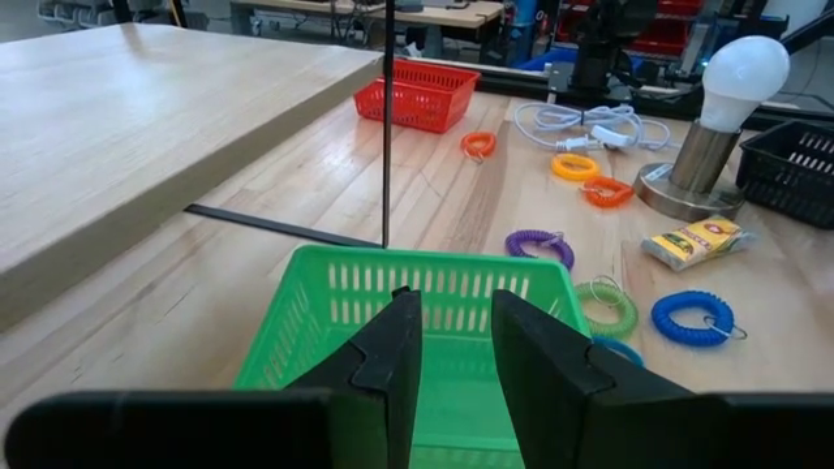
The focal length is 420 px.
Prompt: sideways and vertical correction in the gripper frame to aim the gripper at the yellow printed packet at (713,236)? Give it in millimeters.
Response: It's 230 mm to the right and 60 mm down in the gripper's frame.

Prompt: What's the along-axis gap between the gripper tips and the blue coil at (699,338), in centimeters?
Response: Looks like 13.6 cm.

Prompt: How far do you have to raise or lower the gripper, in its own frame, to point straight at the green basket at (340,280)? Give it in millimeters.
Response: The up/down offset of the green basket at (340,280) from the tool axis, in the tool frame, is 53 mm down.

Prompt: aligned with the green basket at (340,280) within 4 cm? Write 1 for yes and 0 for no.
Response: 0

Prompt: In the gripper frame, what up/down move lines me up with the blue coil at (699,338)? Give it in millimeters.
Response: In the tool frame, the vertical correction needed to align with the blue coil at (699,338) is 97 mm down.

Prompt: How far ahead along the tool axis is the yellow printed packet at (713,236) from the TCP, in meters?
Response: About 0.229 m along the axis.

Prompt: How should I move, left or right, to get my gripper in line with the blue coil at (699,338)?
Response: Right, no doubt.

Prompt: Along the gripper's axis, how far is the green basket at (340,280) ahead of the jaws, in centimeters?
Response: 12.9 cm along the approach axis.

